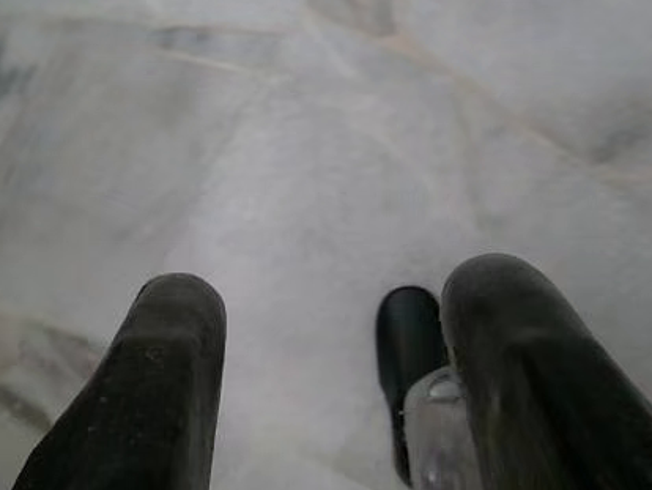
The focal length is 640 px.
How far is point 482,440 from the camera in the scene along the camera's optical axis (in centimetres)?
8.3

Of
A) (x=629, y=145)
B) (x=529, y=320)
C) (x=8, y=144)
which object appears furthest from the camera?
(x=8, y=144)

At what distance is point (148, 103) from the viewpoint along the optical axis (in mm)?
666

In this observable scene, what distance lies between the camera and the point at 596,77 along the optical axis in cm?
62.8

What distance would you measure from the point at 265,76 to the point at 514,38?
0.806 ft

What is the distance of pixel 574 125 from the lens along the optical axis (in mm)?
627

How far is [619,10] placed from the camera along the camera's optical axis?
0.631 meters

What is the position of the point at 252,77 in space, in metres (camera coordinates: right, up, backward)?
(-0.075, 0.169, -0.656)

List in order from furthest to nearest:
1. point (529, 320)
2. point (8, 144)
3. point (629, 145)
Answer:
point (8, 144) → point (629, 145) → point (529, 320)

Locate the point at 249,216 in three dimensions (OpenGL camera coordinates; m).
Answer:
(-0.077, 0.028, -0.648)

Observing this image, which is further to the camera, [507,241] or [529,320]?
[507,241]

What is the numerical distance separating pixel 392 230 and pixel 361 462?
23.0 cm

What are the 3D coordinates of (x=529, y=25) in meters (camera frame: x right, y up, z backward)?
(0.196, 0.211, -0.636)

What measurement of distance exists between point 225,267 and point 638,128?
1.374 ft

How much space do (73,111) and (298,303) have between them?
0.317 m

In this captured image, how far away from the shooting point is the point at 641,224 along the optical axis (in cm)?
61.7

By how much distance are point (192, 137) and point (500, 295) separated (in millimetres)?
602

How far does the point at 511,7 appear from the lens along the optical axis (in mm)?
638

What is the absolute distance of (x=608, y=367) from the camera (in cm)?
7.0

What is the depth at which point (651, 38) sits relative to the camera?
627 mm

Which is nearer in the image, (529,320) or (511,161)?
(529,320)

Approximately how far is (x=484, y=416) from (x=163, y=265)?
60.3 cm

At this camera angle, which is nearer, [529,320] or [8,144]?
[529,320]
